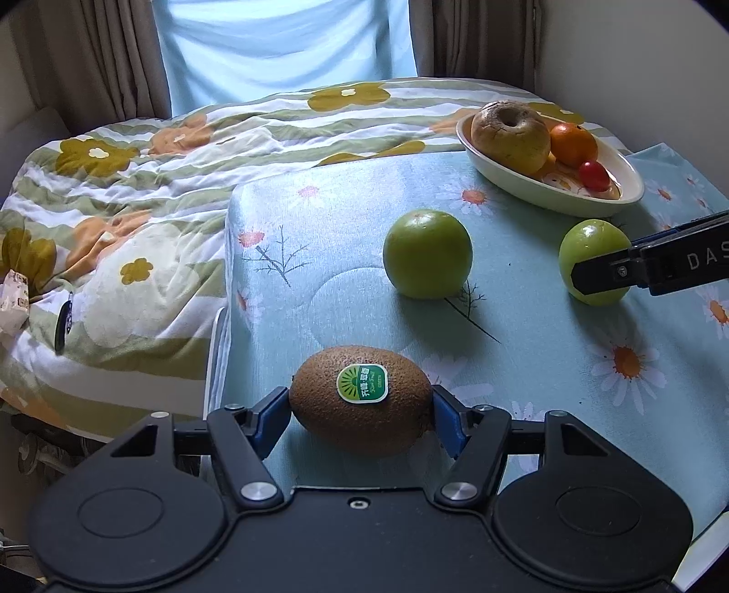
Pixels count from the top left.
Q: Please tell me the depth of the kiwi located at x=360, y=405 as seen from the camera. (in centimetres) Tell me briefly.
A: From the lens, the kiwi located at x=360, y=405 is about 12.5 cm away.
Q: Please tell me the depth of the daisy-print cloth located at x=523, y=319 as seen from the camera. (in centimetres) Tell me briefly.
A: From the lens, the daisy-print cloth located at x=523, y=319 is about 19.0 cm away.
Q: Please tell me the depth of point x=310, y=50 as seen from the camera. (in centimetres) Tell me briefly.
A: From the lens, point x=310, y=50 is about 114.6 cm away.
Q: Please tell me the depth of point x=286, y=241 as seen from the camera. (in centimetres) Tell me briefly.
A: From the lens, point x=286, y=241 is about 25.2 cm away.
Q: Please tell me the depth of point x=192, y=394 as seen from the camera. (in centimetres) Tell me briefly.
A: From the lens, point x=192, y=394 is about 48.4 cm away.
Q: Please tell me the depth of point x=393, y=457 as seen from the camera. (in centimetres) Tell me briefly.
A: From the lens, point x=393, y=457 is about 15.0 cm away.
